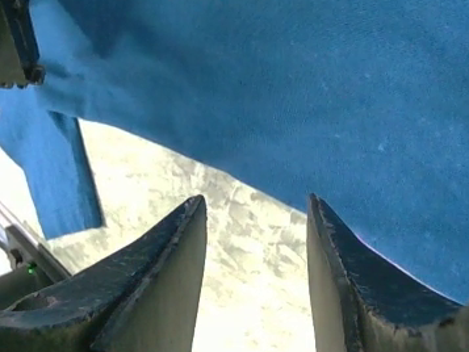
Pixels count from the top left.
Along the approach vector, what's the offset from the TCP to the navy cloth at <418, 29> (cm)?
5.5 cm.

Lateral shift needed to align the end effector with the navy cloth at <418, 29> (cm)?
5.2 cm to the right.

